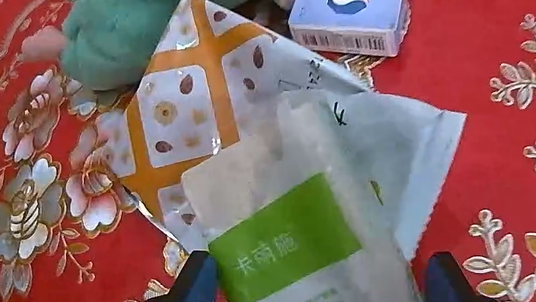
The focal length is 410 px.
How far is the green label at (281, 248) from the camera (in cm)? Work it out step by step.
Physical size ≈ 2.3 cm
Edge pixels: (260, 208), (299, 281)
Apparent size = √((299 − 260)² + (281 − 208)²) = 83 px
Distance = focal length × physical size ÷ apparent size = 410 × 2.3 ÷ 83 = 11.4 cm
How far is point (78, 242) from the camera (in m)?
0.158
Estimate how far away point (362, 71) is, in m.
0.168
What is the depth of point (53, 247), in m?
0.159
